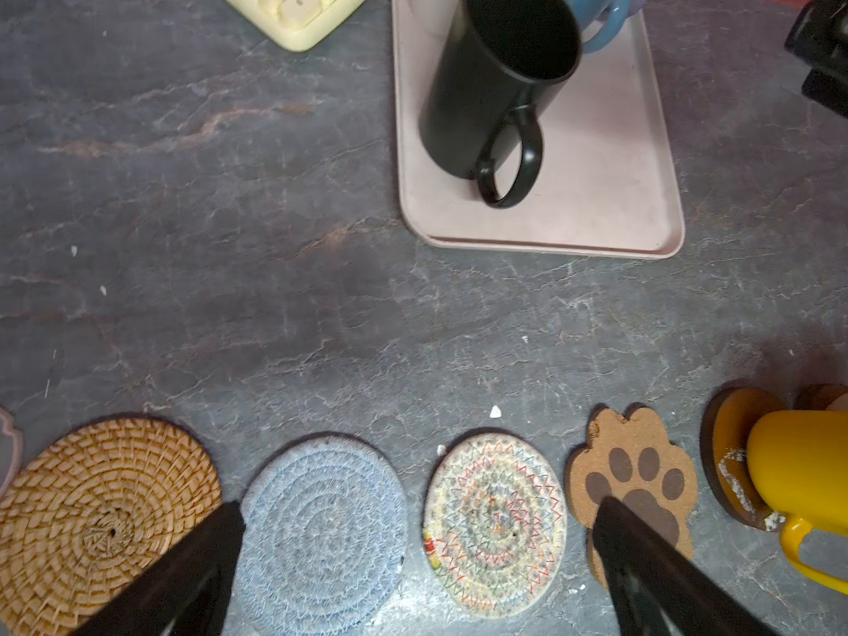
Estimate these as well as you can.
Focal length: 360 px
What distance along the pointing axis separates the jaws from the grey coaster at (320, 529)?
about 0.079 metres
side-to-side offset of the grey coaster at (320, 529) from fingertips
left 0.057 metres
